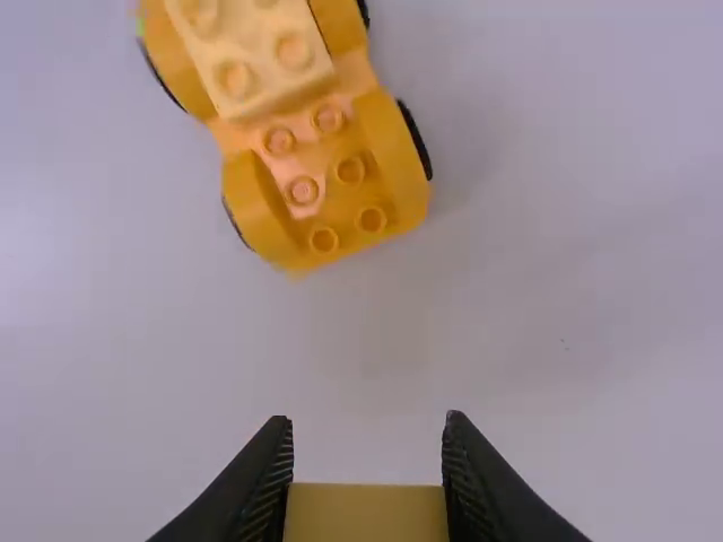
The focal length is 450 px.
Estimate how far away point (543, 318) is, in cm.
16.3
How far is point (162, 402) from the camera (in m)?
0.175
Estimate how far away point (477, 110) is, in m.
0.142
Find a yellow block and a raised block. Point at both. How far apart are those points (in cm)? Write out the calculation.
Yellow block: pixel (365, 514), depth ≈ 8.4 cm
Raised block: pixel (251, 51), depth ≈ 10.2 cm
Gap in the image plane ≈ 10.1 cm
Depth gap = 10.2 - 8.4 = 1.8 cm
Total distance = √(gap in the image plane² + depth gap²) = √(10.1² + 1.8²) = 10.3 cm
